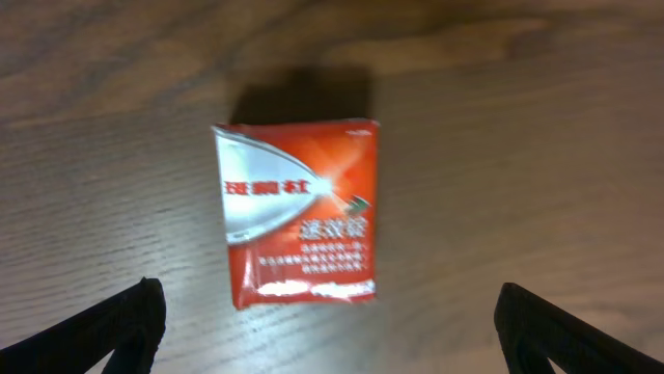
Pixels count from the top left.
Input: If the hand keeps moving straight where it points, how far until the fingertips are level with the packet @ (298, 166)?
Output: About 0.062 meters.
Input: Tell me the horizontal and vertical moves to align the end effector with the packet @ (298, 166).
Output: Adjust 0.013 meters left and 0.019 meters up.
